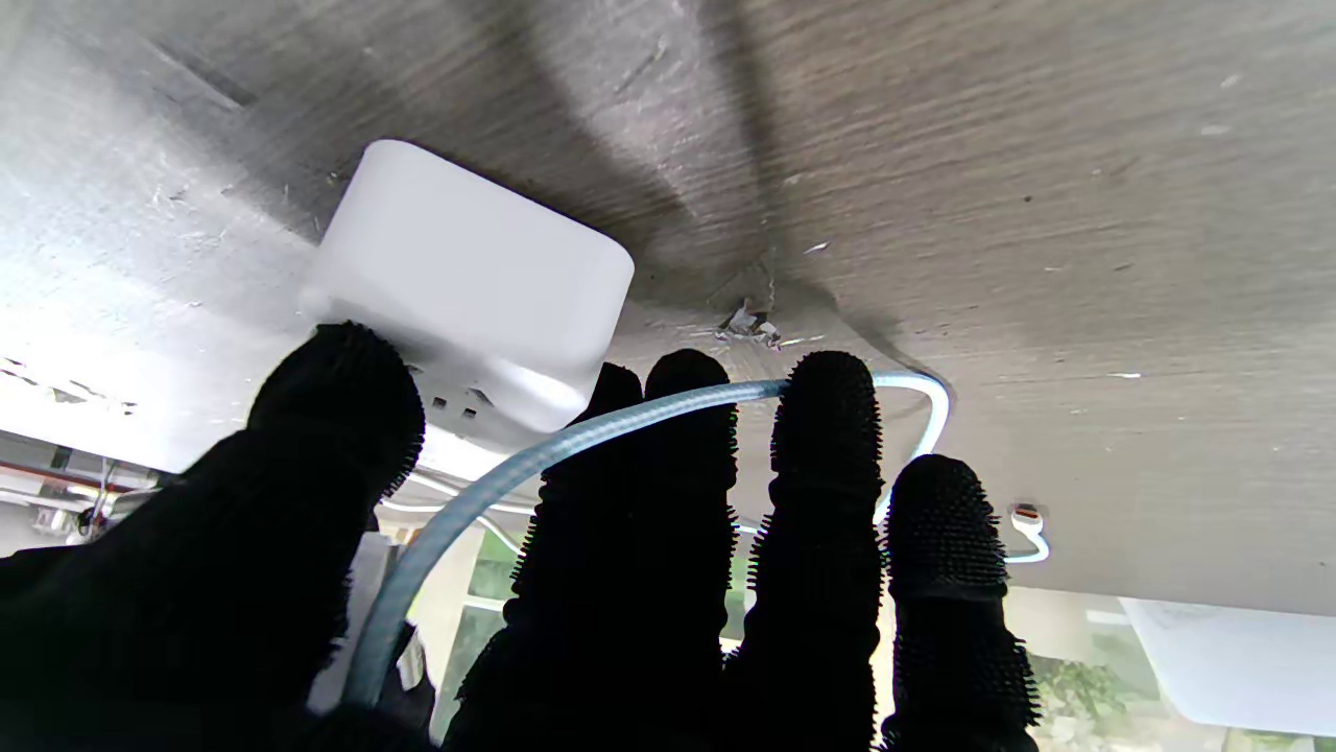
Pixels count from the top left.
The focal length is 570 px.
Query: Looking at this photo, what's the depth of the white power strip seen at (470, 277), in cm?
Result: The range from the camera to the white power strip seen at (470, 277) is 8.8 cm.
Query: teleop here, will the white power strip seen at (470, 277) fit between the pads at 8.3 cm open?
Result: Yes.
